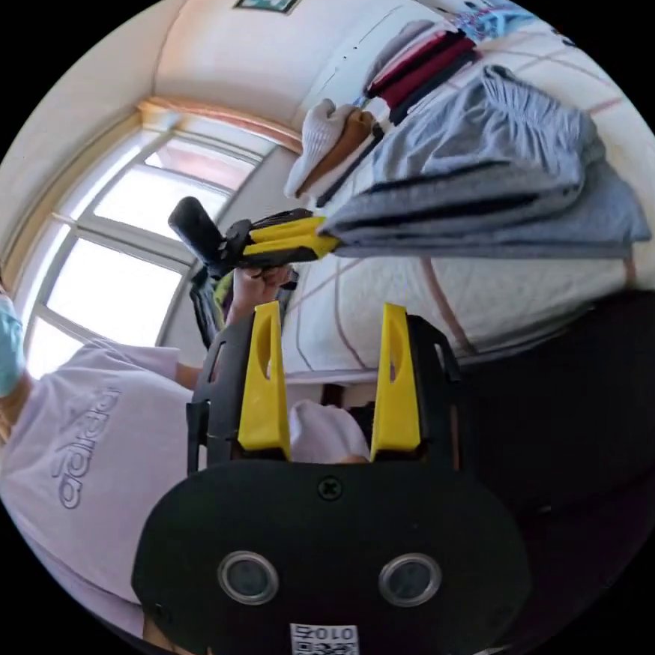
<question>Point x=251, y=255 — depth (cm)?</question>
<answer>20.7 centimetres.</answer>
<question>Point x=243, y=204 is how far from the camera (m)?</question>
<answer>1.250 metres.</answer>
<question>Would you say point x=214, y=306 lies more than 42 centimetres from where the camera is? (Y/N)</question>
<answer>Y.</answer>
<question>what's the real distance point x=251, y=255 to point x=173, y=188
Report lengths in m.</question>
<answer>1.696 metres.</answer>
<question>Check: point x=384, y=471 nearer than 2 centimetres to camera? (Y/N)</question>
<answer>N.</answer>
